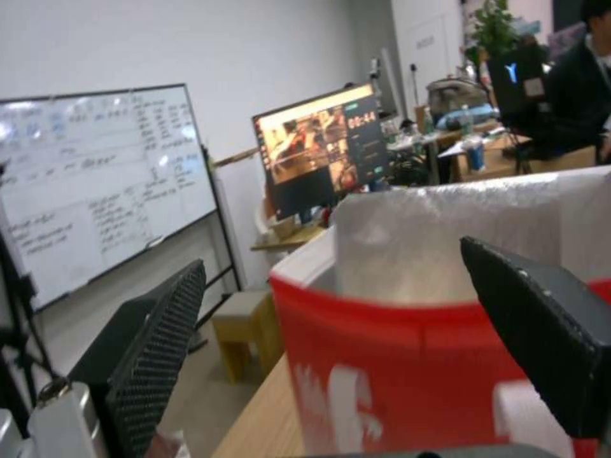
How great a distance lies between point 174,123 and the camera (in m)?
2.541

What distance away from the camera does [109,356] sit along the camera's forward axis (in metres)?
0.076

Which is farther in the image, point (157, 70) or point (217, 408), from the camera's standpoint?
point (157, 70)

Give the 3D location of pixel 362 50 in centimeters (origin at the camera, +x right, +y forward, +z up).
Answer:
(107.1, 567.6, 249.9)

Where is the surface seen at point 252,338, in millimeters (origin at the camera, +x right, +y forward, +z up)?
(-312, 1886, -490)

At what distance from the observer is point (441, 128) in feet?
7.920

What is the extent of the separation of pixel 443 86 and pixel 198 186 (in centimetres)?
214.4

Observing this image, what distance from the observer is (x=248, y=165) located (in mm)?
3226

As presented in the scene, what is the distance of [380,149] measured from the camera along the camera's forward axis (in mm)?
1500

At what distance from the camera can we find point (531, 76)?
50.26 inches

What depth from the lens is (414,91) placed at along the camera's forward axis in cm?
527.5

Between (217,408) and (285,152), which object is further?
(217,408)

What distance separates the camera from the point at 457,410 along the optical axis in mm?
182

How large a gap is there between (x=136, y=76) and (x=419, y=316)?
9.152ft

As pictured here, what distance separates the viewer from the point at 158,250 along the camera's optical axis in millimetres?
2565

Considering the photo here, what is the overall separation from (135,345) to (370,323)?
15.3 cm

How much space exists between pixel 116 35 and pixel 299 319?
2737 mm

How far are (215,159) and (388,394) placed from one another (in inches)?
118.45

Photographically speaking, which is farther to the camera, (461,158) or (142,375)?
(461,158)

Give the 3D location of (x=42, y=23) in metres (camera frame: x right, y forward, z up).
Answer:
(-1.644, 1.928, 0.980)

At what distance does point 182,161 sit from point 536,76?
237.8 centimetres

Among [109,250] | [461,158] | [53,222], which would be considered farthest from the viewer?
[109,250]

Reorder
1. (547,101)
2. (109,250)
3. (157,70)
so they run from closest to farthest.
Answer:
(547,101)
(109,250)
(157,70)
